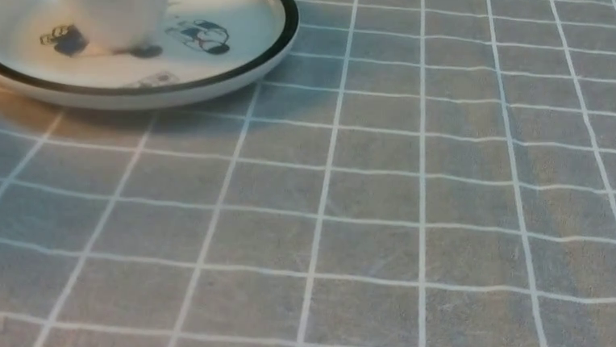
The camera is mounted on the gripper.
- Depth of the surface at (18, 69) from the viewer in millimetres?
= 430
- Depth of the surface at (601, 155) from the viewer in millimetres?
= 391
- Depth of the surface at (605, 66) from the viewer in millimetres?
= 469
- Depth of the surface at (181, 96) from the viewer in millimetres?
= 393
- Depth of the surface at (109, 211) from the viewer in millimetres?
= 350
